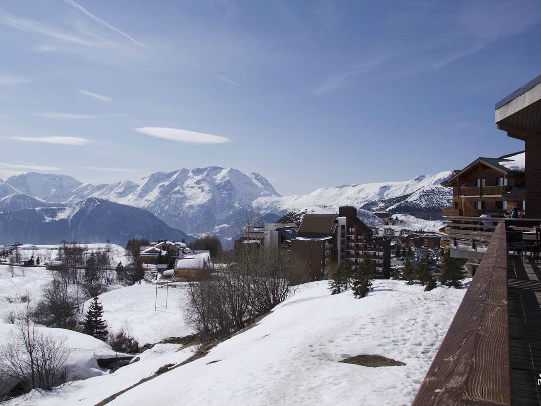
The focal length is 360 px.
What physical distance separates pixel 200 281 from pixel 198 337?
448 centimetres

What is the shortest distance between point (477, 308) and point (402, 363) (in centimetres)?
664

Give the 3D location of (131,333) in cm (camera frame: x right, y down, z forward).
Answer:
(-1622, 1523, 4186)

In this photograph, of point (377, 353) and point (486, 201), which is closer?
point (377, 353)

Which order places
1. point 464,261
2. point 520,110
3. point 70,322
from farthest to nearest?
point 70,322, point 464,261, point 520,110

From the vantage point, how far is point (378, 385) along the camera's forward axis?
22.6 feet

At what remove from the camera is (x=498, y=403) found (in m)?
1.31

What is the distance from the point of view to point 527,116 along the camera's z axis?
11.4 meters

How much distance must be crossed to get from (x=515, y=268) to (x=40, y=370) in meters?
29.5

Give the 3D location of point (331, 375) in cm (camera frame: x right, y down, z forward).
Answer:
(132, 377, 772)

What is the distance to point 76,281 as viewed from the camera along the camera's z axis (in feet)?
262

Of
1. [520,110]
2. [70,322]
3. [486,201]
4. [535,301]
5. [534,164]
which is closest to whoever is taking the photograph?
[535,301]

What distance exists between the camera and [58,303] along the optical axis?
52.1 meters

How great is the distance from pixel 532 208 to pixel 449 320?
6552 mm

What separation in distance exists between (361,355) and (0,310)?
2567 inches

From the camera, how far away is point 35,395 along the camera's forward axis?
72.5ft

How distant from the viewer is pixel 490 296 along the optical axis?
264 cm

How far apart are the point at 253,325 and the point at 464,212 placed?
52.8 feet

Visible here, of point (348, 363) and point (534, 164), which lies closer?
point (348, 363)

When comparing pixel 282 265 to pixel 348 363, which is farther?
pixel 282 265

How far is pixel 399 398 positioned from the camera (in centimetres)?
637

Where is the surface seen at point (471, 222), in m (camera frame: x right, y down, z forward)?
(10.25, 0.97, 17.85)

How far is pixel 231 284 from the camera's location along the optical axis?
1038 inches
